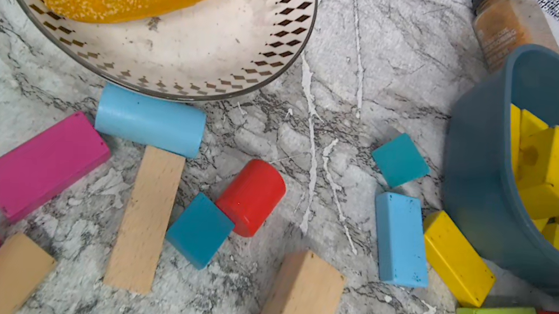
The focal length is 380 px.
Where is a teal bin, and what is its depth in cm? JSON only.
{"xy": [539, 81], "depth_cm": 31.7}
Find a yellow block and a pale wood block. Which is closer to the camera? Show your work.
Yellow block: pixel (465, 272), depth ≈ 25.9 cm
Pale wood block: pixel (144, 226), depth ≈ 20.2 cm
Depths: 20.2 < 25.9
Answer: pale wood block
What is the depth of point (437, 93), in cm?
33.0
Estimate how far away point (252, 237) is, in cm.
23.5
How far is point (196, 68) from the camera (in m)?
0.25
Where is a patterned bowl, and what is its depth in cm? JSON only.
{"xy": [211, 51], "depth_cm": 26.0}
